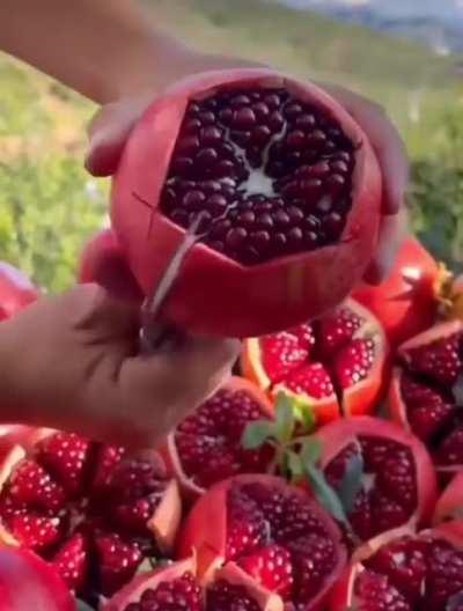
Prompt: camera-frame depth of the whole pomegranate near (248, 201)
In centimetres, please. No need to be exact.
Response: 98 centimetres.

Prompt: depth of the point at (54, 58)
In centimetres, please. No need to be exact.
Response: 127 centimetres.

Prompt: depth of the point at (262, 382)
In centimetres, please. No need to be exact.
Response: 145 centimetres.

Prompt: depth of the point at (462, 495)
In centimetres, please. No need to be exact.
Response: 135 centimetres.

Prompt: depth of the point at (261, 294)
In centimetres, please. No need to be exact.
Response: 98 centimetres.

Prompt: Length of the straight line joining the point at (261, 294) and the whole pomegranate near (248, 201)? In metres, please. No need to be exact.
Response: 0.04 metres.

